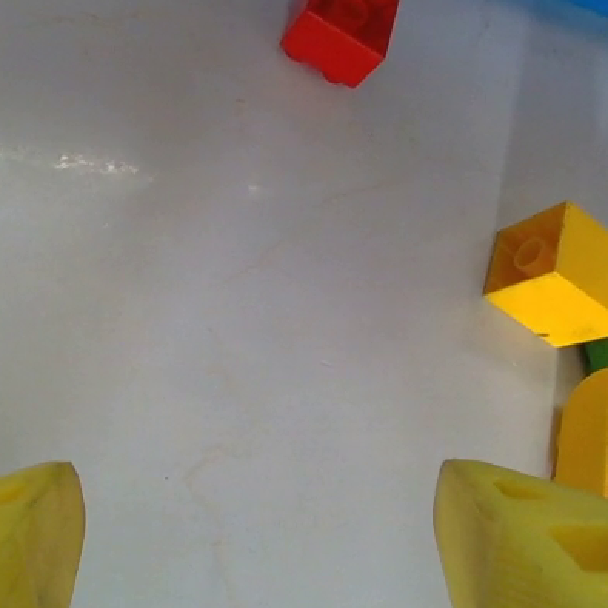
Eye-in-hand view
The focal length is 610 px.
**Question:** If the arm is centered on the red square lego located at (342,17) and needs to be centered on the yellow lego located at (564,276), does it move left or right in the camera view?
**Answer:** Right

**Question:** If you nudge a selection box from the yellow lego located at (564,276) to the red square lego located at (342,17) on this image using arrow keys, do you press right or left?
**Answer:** Left

